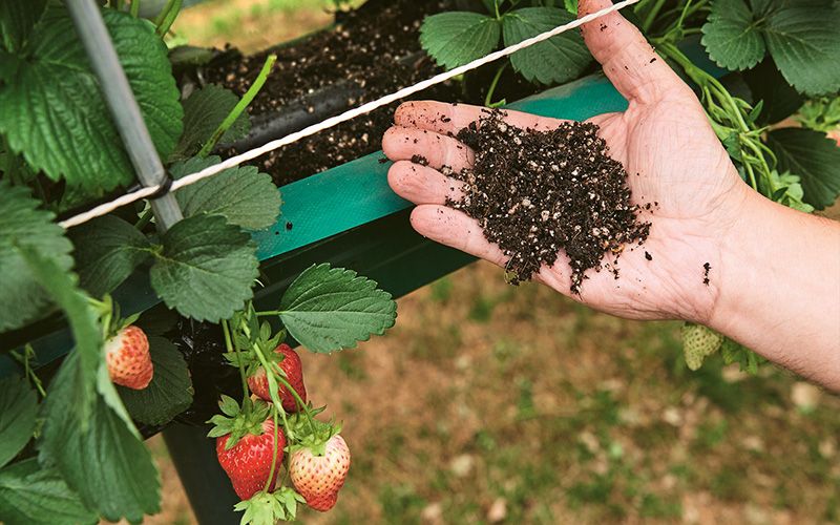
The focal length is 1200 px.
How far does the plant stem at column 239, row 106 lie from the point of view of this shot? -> It's 55.6 centimetres away.
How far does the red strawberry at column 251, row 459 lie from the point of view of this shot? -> It's 54.7 centimetres away.
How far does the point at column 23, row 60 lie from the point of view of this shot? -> It's 47.8 centimetres away.
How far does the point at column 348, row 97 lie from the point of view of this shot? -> It's 72.1 centimetres away.
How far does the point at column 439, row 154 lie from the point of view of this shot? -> It's 62.2 centimetres away.
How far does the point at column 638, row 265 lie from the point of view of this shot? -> It's 63.2 centimetres away.
